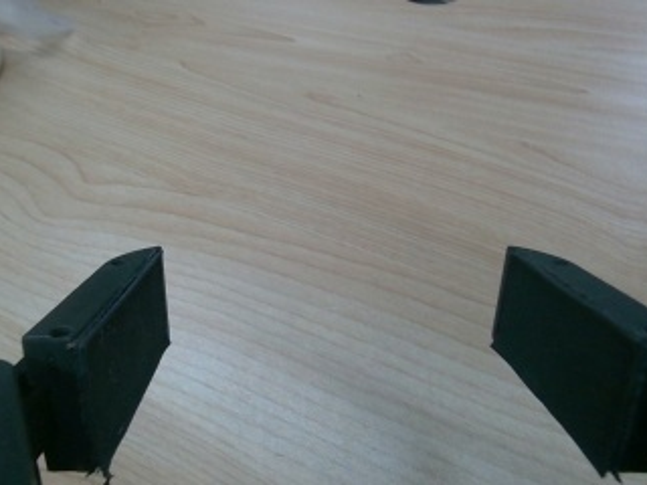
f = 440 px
**Question:** Need depth of pixel [379, 411] from the camera.
**Answer:** 144 mm

**Question:** Need depth of pixel [643, 85] from the camera.
**Answer:** 247 mm

**Question:** Need depth of pixel [397, 51] from the camera.
**Answer:** 275 mm

**Question:** Need depth of pixel [296, 81] from the camera.
**Answer:** 258 mm

**Question:** Need depth of pixel [453, 300] from the camera.
**Answer:** 169 mm

**Question:** Need depth of pixel [55, 352] from the camera.
**Answer:** 61 mm

**Question:** Find the depth of pixel [156, 116].
**Answer:** 242 mm

